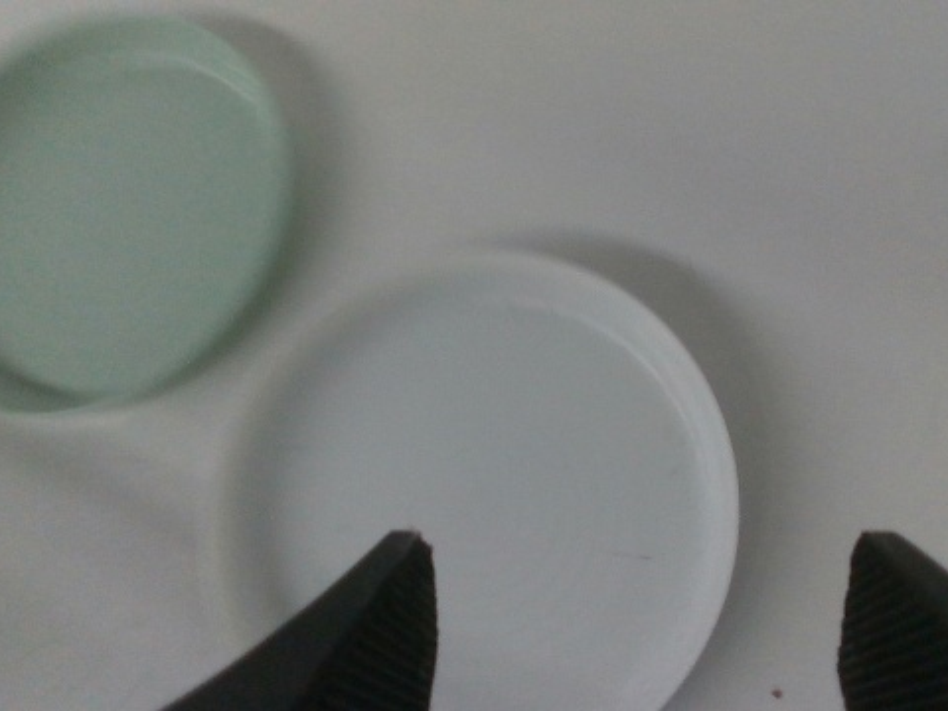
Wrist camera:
Measured in the wrist cam image, the mint green bowl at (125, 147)'s vertical distance from the end effector's aim line is 22 mm up.
To be level with the mint green bowl, the gripper must still advance 312 mm.
With the gripper as reference, the mint green bowl sits to the left.
